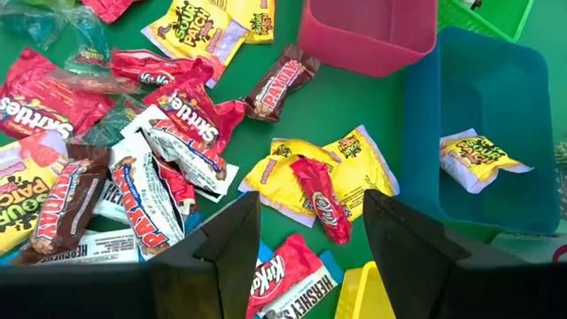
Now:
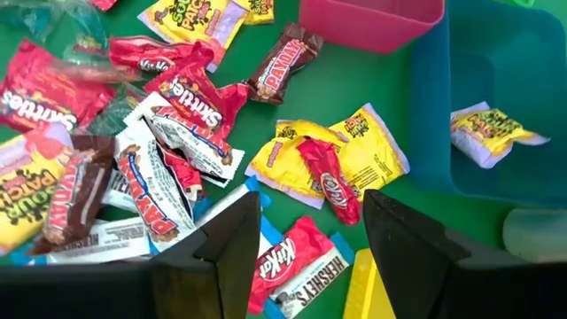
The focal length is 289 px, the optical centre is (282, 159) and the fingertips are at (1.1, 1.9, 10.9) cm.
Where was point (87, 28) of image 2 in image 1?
[90, 39]
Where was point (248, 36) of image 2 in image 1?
[248, 55]
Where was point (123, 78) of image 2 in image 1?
[123, 90]
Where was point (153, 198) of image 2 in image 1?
[146, 210]
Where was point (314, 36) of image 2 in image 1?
[312, 58]
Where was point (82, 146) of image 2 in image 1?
[77, 155]
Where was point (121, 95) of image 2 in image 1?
[120, 106]
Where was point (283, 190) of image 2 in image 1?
[275, 207]
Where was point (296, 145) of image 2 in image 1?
[290, 164]
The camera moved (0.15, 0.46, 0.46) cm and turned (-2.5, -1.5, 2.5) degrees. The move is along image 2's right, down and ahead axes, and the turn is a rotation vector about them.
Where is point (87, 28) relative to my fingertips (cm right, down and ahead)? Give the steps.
Match in image 1: (90, 39)
Lens distortion: small
Corrected for the turn = (90, 39) rotated by (2.5, 1.5, -2.5) degrees = (92, 35)
Parallax in y = 35 - 28 = 7 px, too small to triangulate
Depth by eye ≈ 24.4 cm
Right of the camera ≈ -16.7 cm
Down from the camera ≈ -11.2 cm
From the fingertips = (right, down, depth) - fingertips = (-16.7, -11.2, 24.4) - (1.1, 1.9, 10.9) = (-17.8, -13.1, 13.5) cm
Between the fingers? no
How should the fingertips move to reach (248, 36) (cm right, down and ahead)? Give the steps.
Match in image 1: (248, 55)
Lens distortion: small
Corrected for the turn = (248, 55) rotated by (2.5, 1.5, -2.5) degrees = (250, 42)
Parallax in y = 42 - 36 = 6 px, too small to triangulate
Depth by eye ≈ 29.0 cm
Right of the camera = (x - centre x) * depth / focal length = (248 - 282) * 29.0 / 289 = -3.4 cm
Down from the camera = (y - centre y) * depth / focal length = (36 - 159) * 29.0 / 289 = -12.3 cm
From the fingertips = (right, down, depth) - fingertips = (-3.4, -12.3, 29.0) - (1.1, 1.9, 10.9) = (-4.5, -14.2, 18.1) cm
Between the fingers? no
